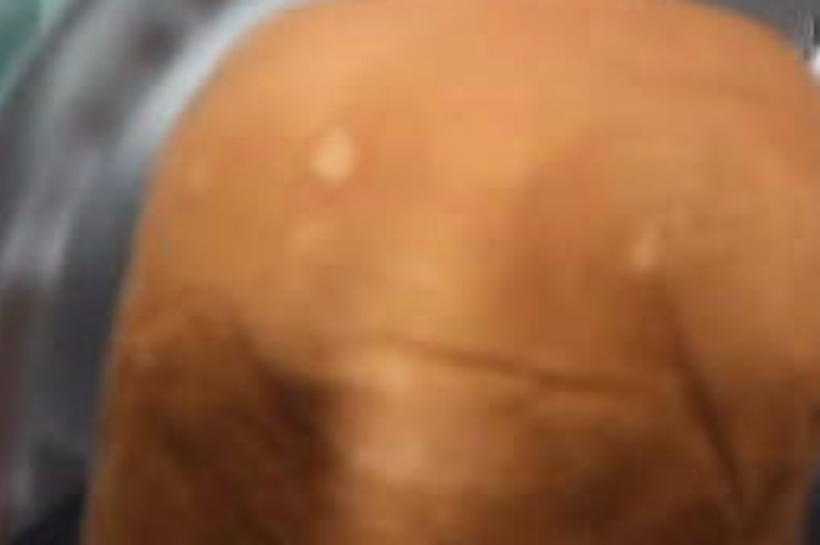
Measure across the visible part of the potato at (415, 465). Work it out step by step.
Physical size ≈ 4.2 cm
Edges: (101, 414), (809, 531)
Size in the image = √((809 - 101)² + (531 - 414)²) = 718 px
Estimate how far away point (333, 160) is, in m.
0.082
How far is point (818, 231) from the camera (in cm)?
7.8
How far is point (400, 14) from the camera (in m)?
0.089
